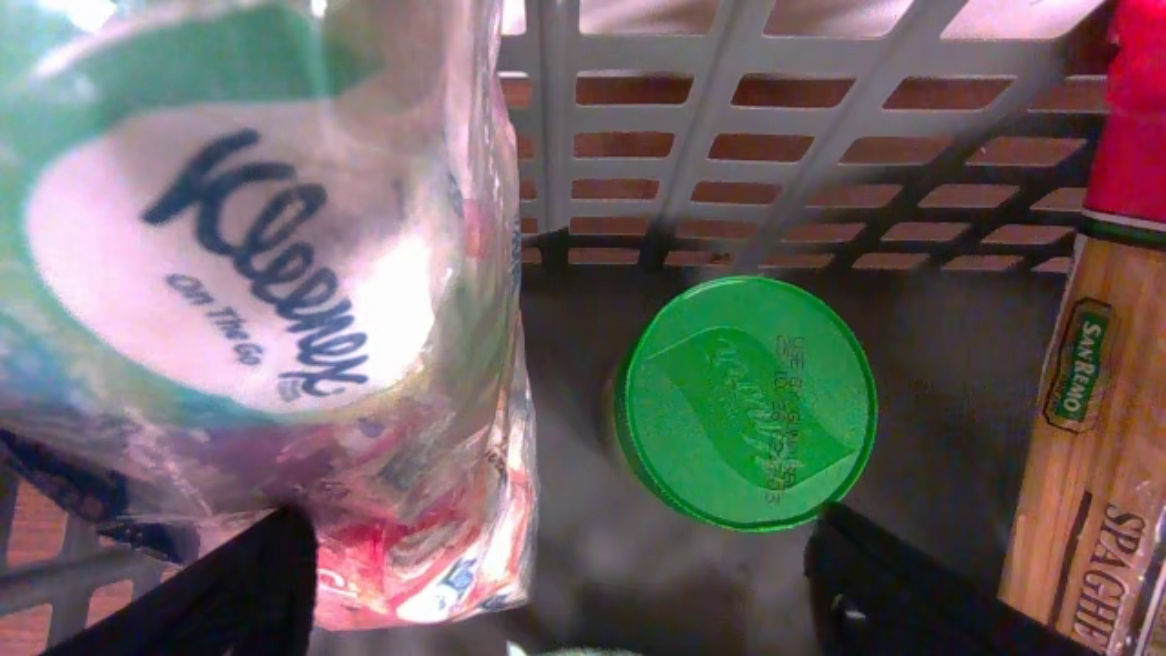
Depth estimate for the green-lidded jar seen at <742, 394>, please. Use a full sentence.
The estimated depth of the green-lidded jar seen at <742, 394> from the camera is 14.7 centimeters.

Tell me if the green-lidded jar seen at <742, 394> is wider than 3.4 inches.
no

